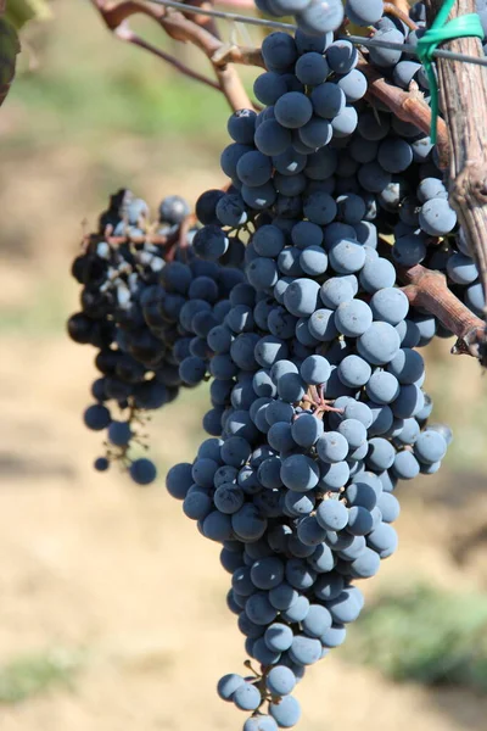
Query: How long is the grape cluster at (313,360) at its longest point? Round it.
Result: 22 cm.
Query: What distance is the individual grape at (379,344) from the camera at? Round it.
Result: 46 cm.
Query: Can you tell how far the grape cluster at (313,360) is from the camera? Round it.
Result: 47 cm.
